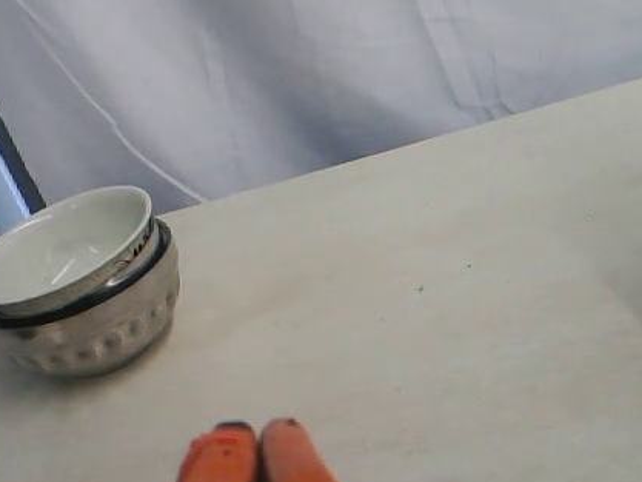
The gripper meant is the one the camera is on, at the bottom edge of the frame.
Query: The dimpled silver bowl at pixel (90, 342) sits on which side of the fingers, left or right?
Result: Left.
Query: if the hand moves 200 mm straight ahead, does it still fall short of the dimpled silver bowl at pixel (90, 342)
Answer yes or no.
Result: Yes.
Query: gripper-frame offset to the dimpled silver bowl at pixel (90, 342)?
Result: Left by 98 mm, then down by 130 mm, then forward by 317 mm.
